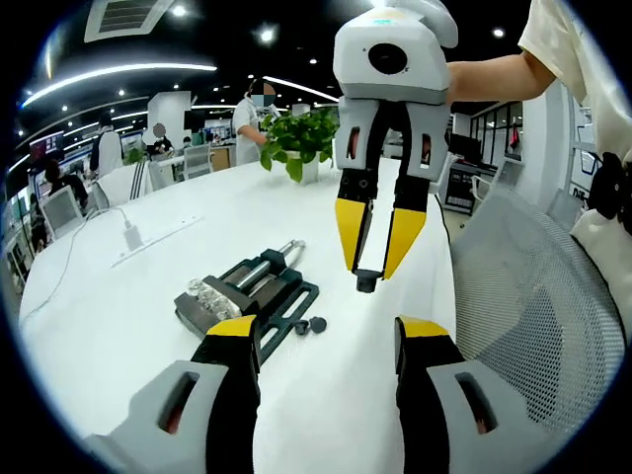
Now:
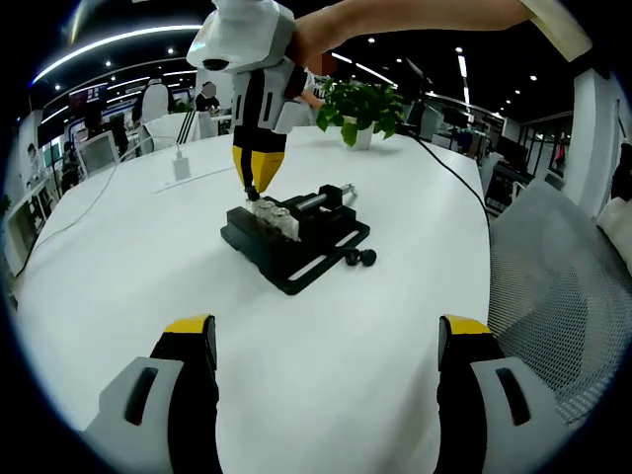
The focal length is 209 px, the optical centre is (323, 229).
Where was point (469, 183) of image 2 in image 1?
hidden
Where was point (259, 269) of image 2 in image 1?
hidden
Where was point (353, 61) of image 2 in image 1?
[297, 85]
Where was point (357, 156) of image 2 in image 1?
[306, 191]
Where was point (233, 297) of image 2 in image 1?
hidden
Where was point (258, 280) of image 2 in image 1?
hidden
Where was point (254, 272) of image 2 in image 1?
hidden
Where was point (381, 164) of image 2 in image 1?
[330, 197]
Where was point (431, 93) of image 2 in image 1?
hidden
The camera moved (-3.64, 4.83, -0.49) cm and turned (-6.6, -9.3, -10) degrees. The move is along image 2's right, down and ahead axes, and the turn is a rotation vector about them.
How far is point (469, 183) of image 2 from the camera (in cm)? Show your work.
In image 1: hidden, so can't triangulate
Estimated depth: about 61.3 cm
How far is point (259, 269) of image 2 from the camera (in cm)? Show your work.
In image 1: hidden, so can't triangulate
Estimated depth: about 20.2 cm
